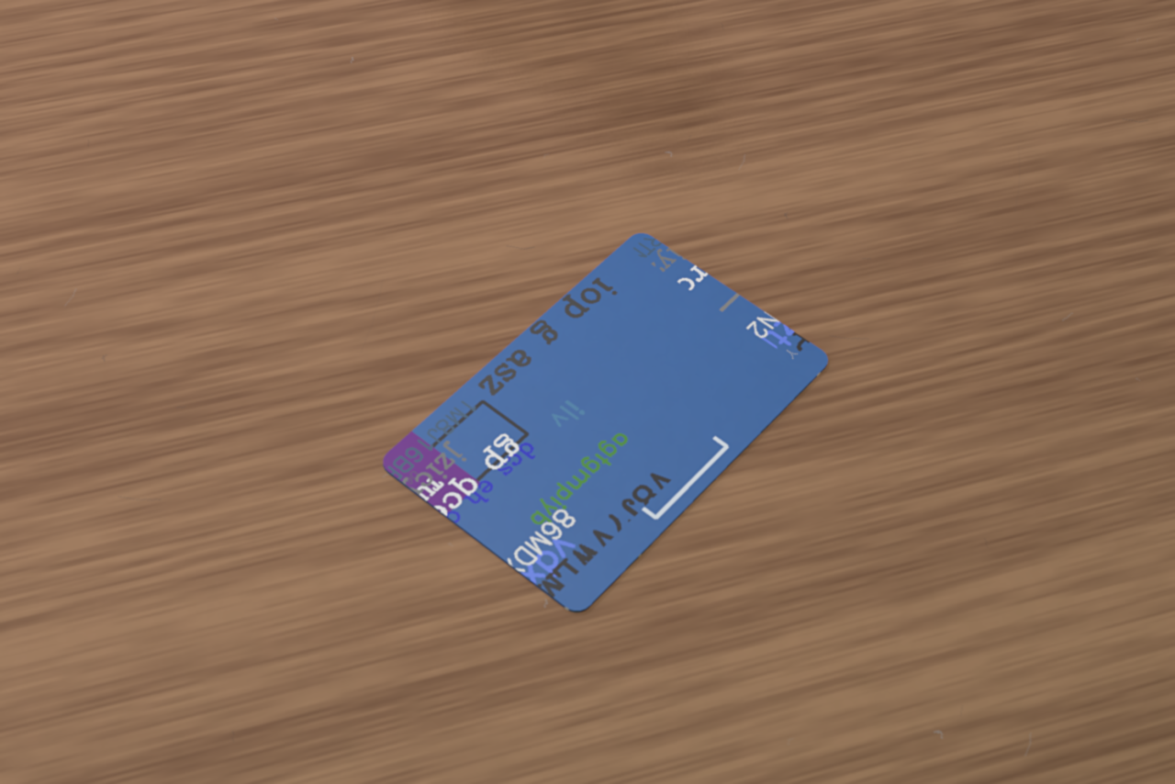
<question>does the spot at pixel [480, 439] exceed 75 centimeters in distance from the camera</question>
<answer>nope</answer>
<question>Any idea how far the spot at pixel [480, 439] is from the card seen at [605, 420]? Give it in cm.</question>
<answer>~2.7 centimeters</answer>
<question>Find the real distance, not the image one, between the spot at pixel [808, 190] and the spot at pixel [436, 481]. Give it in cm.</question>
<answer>Around 11.8 centimeters, point to point.</answer>
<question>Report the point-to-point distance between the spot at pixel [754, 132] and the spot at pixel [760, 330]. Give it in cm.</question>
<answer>Best guess: 6.0 centimeters.</answer>
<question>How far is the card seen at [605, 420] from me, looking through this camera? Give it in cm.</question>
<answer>I'd say 41.9 centimeters.</answer>
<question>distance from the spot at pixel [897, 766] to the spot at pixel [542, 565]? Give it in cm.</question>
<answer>approx 7.9 centimeters</answer>
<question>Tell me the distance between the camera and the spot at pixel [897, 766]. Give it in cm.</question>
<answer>Depth: 37.7 centimeters.</answer>
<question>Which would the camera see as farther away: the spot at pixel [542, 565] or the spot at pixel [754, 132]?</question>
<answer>The spot at pixel [754, 132] is more distant.</answer>
